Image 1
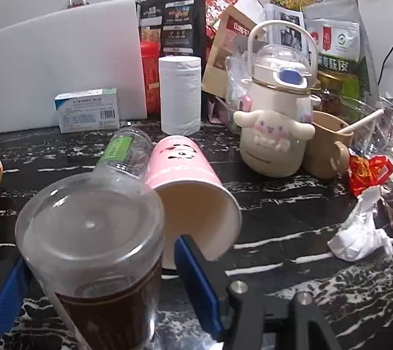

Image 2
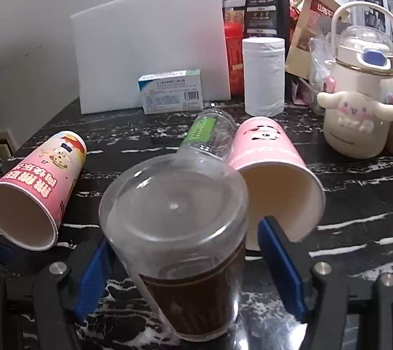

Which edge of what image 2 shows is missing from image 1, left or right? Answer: left
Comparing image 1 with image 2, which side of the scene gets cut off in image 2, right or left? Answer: right
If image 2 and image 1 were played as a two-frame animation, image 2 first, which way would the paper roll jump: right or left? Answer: left
